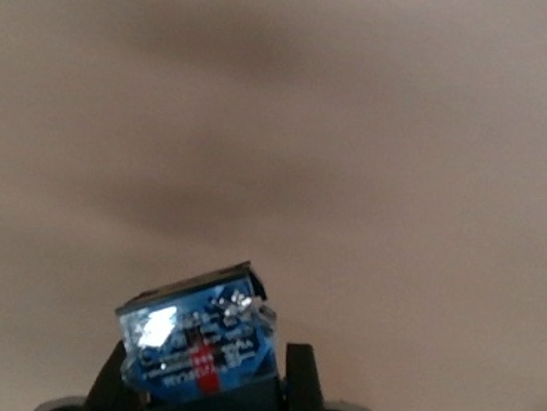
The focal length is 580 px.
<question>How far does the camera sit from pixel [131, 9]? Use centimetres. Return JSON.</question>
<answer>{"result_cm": 27}</answer>
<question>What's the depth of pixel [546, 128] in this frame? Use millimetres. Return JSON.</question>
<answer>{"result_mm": 301}</answer>
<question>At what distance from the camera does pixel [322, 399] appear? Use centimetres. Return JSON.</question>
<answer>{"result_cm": 13}</answer>
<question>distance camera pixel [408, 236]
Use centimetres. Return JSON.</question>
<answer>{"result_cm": 33}</answer>
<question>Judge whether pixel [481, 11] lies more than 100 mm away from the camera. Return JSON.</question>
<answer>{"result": true}</answer>
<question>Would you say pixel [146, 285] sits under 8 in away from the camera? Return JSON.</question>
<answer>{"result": false}</answer>
